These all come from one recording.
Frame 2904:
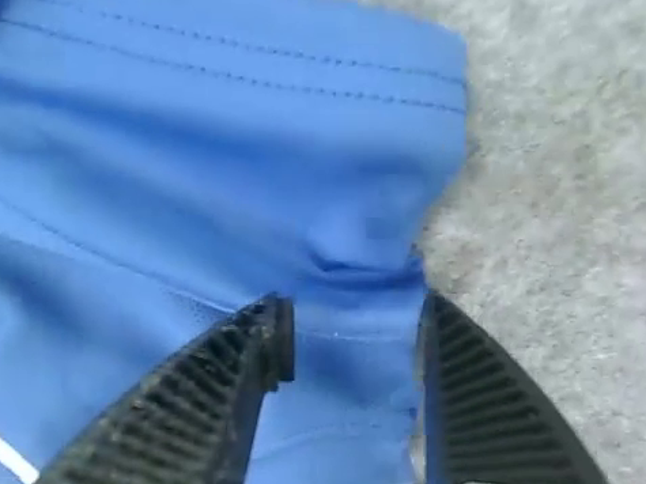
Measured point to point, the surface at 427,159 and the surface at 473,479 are 0.07m apart.
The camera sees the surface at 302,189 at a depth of 0.14m.
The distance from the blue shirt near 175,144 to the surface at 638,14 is 0.10m.
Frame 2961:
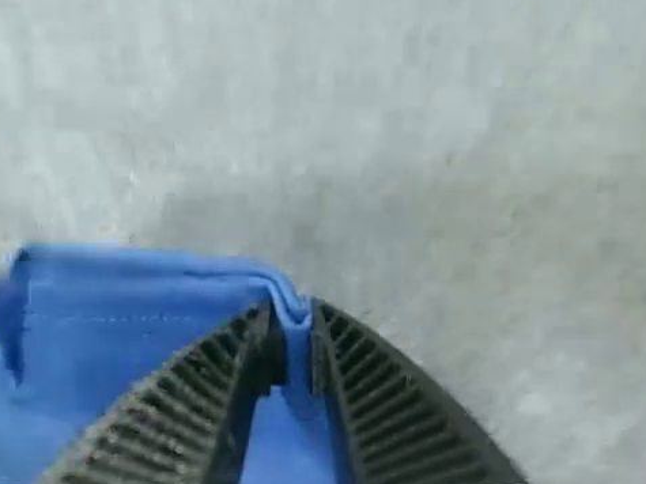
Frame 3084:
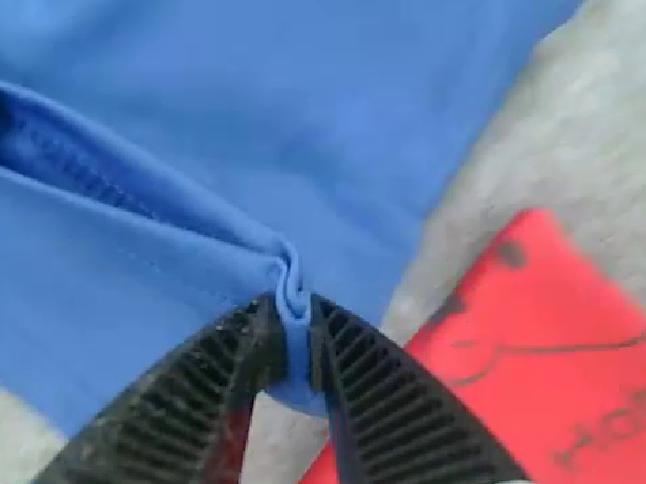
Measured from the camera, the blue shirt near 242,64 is 0.18m away.
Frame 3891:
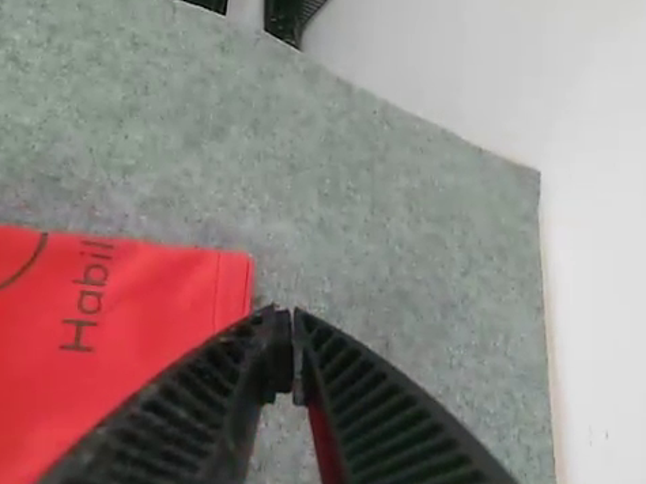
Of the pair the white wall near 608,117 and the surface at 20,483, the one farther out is the white wall near 608,117.
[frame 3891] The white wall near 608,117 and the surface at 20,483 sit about 0.50m from each other.
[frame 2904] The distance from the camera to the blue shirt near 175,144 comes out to 0.14m.
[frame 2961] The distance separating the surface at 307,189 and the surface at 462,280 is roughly 0.05m.
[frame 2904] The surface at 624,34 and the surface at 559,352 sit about 0.09m from each other.
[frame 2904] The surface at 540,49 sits 0.13m from the camera.
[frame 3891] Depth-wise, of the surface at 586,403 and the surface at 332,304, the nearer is the surface at 332,304.
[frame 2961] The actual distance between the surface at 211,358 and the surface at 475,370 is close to 0.10m.
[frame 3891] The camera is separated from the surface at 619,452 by 0.46m.
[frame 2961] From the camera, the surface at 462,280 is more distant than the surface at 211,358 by 0.07m.
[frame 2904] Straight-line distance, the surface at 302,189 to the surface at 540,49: 0.06m.
